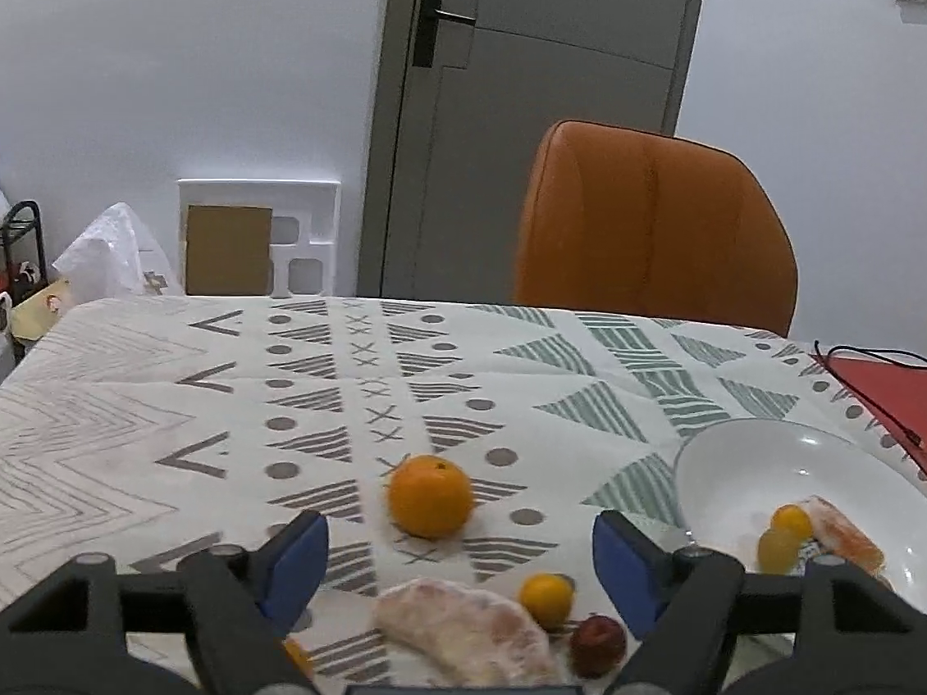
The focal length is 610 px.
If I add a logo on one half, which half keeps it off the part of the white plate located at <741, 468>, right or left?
left

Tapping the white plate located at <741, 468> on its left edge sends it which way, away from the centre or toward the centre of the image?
away from the centre

